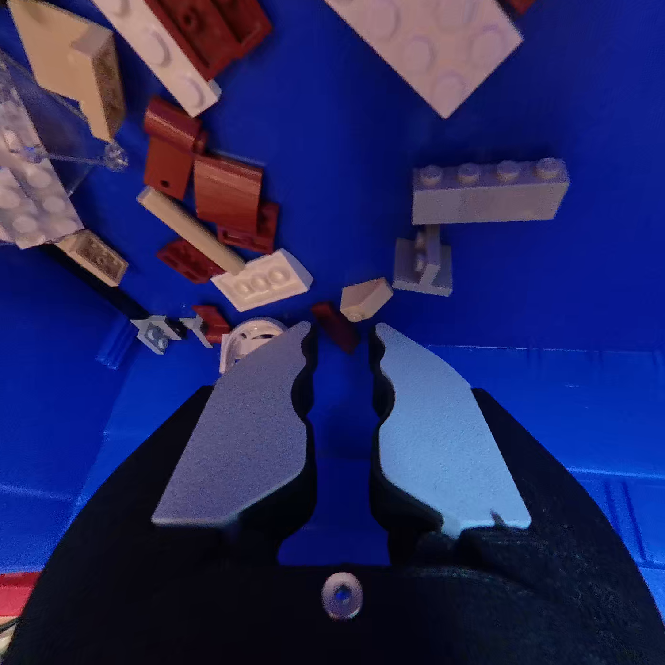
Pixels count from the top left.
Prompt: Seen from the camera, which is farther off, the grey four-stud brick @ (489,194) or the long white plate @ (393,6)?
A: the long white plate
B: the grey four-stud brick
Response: B

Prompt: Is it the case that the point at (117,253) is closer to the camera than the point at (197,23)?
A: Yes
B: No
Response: B

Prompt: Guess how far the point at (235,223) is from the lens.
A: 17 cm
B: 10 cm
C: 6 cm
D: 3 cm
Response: B

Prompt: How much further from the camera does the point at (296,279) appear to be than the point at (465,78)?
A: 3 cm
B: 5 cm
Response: B

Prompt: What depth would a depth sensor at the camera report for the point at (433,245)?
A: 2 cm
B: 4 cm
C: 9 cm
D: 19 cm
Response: C

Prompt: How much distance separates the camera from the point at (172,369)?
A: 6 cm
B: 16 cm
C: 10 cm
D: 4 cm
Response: B

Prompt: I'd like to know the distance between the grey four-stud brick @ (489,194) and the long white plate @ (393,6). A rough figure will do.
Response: 4 cm

